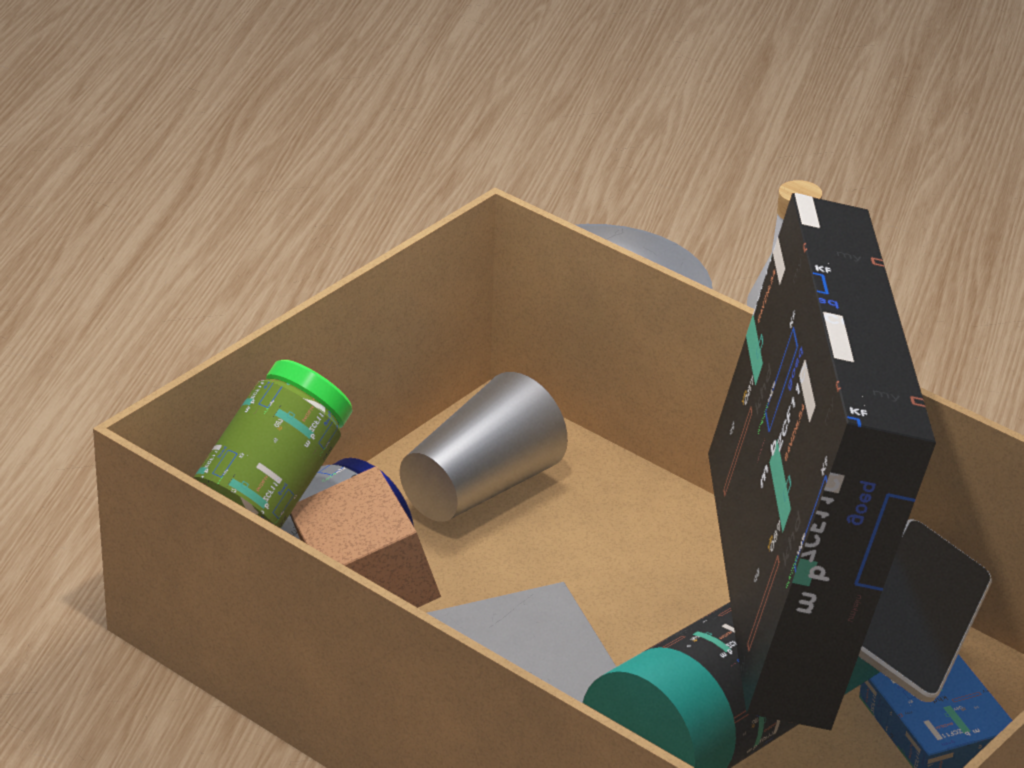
the spot at (x=836, y=429) compared to the box at (x=939, y=720), nearer ... spot at (x=836, y=429)
viewer distance to the cup at (x=485, y=448) (m) ... 2.02
foreground pick, the spot at (x=770, y=751) vs the spot at (x=73, y=291) ... spot at (x=770, y=751)
the spot at (x=465, y=456) camera distance (m) ... 2.01
Distance (the spot at (x=73, y=291), the cup at (x=485, y=448)) (m) ... 0.44
dist the box at (x=939, y=720) to the spot at (x=506, y=474) (m) ... 0.36
camera range to the spot at (x=711, y=594) (m) ... 1.99
